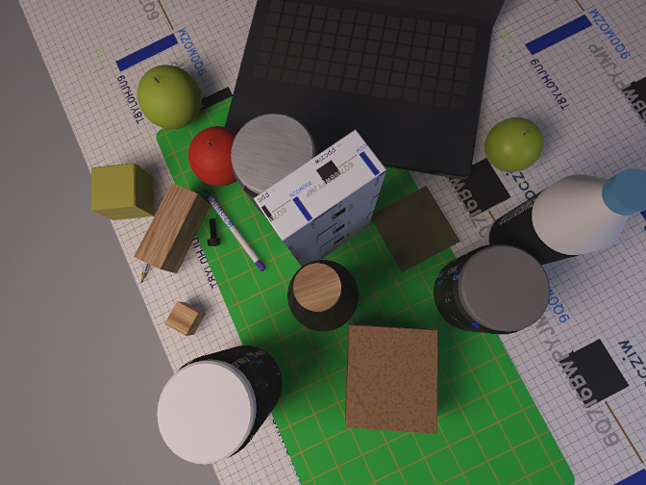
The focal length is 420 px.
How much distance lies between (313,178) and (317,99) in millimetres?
251

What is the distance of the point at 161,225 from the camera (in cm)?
46.5

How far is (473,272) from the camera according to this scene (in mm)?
384

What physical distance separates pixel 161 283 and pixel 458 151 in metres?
0.386

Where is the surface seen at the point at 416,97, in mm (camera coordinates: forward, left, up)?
(518, -113, 176)

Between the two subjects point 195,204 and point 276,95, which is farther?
point 276,95

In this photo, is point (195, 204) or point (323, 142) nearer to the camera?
point (195, 204)

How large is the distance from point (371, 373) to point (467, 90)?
35.3cm

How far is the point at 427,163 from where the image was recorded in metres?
0.504

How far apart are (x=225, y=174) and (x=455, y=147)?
0.888 feet

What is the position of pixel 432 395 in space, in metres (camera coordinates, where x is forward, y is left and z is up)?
(0.406, -0.104, -0.146)

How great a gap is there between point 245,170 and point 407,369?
24.6cm

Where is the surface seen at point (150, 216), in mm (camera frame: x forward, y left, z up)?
(515, 213, 33)

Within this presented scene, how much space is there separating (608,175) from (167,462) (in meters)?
1.187

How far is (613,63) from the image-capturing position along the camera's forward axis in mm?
531

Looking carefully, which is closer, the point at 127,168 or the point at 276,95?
the point at 127,168

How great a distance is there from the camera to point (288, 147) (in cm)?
40.4

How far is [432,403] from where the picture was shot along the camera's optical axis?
0.405m

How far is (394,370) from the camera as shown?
0.412 metres

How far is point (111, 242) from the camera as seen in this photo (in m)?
1.244

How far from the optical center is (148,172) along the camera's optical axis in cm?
52.9
